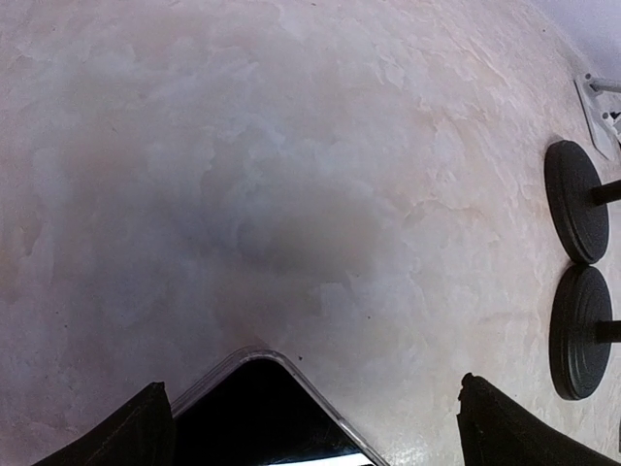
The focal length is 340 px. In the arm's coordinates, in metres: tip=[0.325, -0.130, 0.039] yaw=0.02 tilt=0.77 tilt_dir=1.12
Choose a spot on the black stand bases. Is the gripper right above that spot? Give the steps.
Black stand bases: at (574, 200)
Going straight down, the gripper lands at: (282, 382)
Error right in the image ≈ 0.235 m
Error up in the image ≈ 0.097 m
Image right, in the arm's axes = (cos(yaw), sin(yaw)) = (cos(0.02), sin(0.02)) = (1.000, 0.020)
Image up, in the arm's axes = (-sin(yaw), cos(yaw)) = (-0.020, 1.000)
Move = error right · image right + error up · image up = 0.235 · (1.000, 0.020) + 0.097 · (-0.020, 1.000) = (0.233, 0.102) m
New position = tip + move = (0.325, -0.130) + (0.233, 0.102) = (0.558, -0.028) m
Length of the move = √(0.233² + 0.102²) = 0.254 m
Lined up (within 0.02 m)? 0.254 ≥ 0.02, so no
